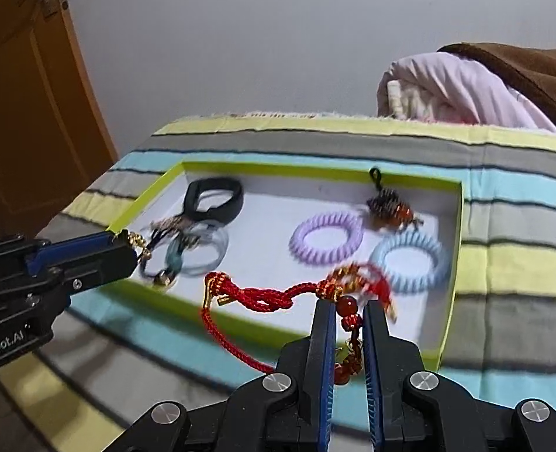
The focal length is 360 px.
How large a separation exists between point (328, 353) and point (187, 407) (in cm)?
14.3

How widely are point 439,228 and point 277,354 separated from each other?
0.151 metres

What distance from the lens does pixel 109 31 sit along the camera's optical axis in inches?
43.79

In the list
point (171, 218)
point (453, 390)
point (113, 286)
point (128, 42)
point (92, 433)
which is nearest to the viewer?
point (453, 390)

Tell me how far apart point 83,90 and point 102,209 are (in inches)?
29.07

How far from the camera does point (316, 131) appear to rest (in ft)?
1.377

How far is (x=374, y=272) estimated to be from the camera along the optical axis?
0.227 metres

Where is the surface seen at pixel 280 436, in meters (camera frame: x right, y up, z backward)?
(-0.001, -0.044, -0.066)

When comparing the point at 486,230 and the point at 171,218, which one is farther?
the point at 171,218

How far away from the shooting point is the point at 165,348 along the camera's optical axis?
230mm

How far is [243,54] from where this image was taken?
121.5 centimetres

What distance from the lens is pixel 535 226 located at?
0.224 metres

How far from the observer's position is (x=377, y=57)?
1.230 meters

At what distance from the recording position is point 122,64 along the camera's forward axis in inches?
47.36

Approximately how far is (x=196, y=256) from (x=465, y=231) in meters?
0.214

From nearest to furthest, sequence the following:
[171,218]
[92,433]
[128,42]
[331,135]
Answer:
[92,433]
[171,218]
[331,135]
[128,42]

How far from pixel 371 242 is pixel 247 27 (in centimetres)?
116.1

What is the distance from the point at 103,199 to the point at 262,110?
1.037m

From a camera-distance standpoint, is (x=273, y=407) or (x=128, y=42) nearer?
(x=273, y=407)

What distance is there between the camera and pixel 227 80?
127.7cm

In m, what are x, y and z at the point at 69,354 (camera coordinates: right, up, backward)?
(-0.172, -0.100, -0.242)

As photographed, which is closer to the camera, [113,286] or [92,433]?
[92,433]

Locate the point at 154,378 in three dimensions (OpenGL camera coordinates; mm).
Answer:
(-85, -98, -214)
